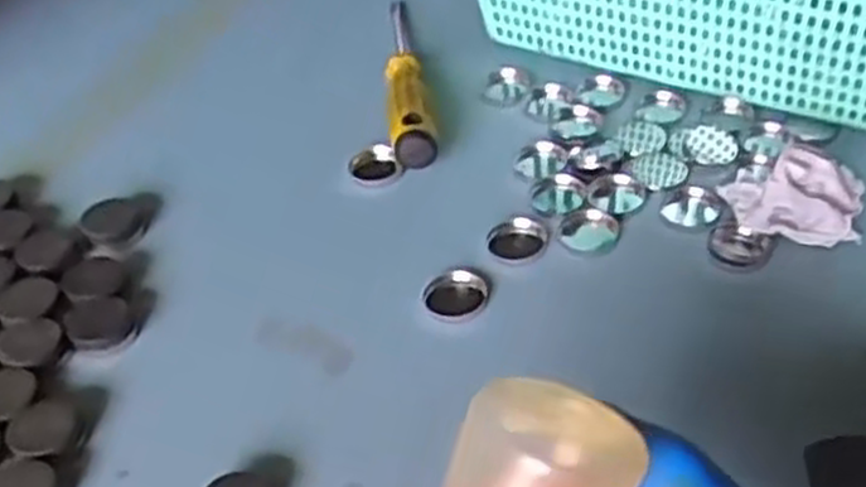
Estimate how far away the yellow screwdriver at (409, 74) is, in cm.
65.5
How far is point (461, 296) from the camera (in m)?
0.53
